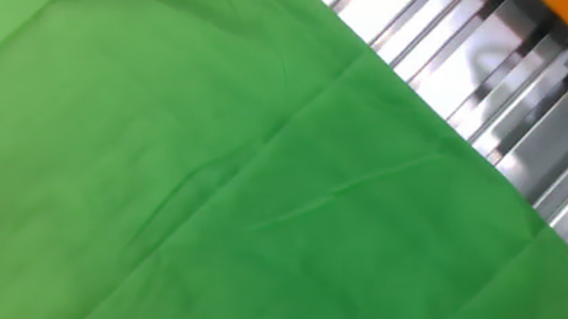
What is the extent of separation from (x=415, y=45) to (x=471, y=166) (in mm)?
97

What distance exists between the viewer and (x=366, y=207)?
0.459 metres

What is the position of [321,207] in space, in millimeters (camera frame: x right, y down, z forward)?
(26, 34, 461)

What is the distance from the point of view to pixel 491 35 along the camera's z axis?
472 millimetres

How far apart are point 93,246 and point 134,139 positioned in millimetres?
79

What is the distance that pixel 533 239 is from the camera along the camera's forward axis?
449 millimetres

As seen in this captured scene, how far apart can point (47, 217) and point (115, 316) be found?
0.082m

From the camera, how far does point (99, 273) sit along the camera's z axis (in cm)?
46.5

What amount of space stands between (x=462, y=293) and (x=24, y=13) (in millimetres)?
363

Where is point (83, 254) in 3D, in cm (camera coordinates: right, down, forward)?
(-13.5, 6.5, 46.7)

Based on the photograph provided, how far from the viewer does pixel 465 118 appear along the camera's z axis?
18.37 inches

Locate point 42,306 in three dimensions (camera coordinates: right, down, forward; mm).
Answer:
(-161, 99, 464)

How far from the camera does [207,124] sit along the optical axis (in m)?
0.472

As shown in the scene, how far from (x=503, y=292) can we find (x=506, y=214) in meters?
0.054

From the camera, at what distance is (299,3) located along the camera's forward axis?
0.473 meters

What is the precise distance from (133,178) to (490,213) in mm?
251

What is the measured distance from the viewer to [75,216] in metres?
0.470

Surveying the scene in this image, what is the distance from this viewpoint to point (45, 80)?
0.480 m
